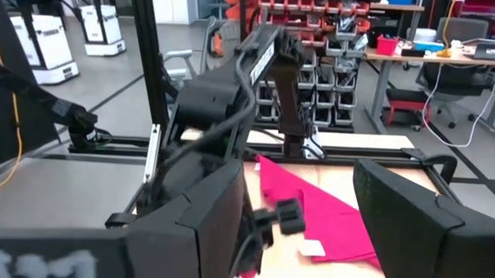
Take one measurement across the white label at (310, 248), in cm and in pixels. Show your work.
True size ≈ 4.7 cm
Opposite edges: (299, 248), (323, 248)
Apparent size = 323 - 299 = 24 px
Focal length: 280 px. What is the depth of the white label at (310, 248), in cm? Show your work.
Distance = focal length · true size / apparent size = 280 · 4.7 / 24 = 54.8 cm
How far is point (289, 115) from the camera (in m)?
0.69
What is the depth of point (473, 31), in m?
2.76
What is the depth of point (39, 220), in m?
1.60
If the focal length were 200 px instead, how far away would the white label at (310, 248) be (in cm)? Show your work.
Distance = focal length · true size / apparent size = 200 · 4.7 / 24 = 39.2 cm
